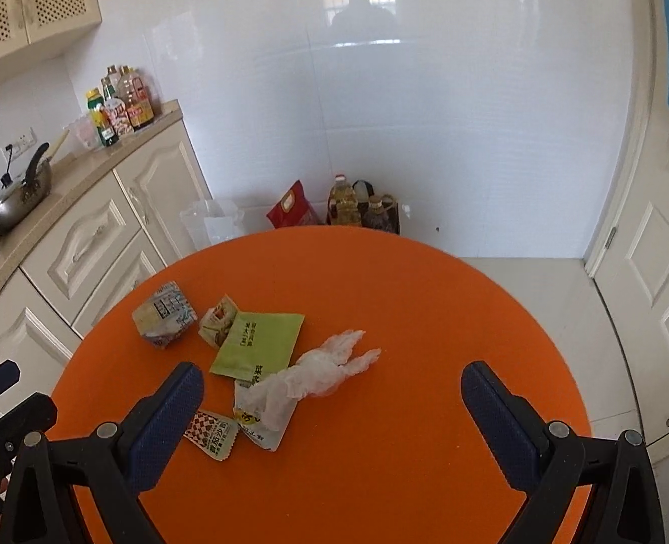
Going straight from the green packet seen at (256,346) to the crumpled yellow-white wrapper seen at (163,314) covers 0.12 m.
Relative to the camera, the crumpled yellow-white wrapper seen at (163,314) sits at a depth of 0.29 m.
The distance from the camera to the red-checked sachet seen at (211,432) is 0.22 m.
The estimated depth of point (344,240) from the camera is 0.38 m.
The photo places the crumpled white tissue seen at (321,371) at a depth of 0.23 m.
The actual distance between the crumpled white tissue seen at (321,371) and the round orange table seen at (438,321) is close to 0.12 m.
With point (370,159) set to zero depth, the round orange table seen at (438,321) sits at -0.80 m.
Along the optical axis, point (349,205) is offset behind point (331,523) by 0.94 m.
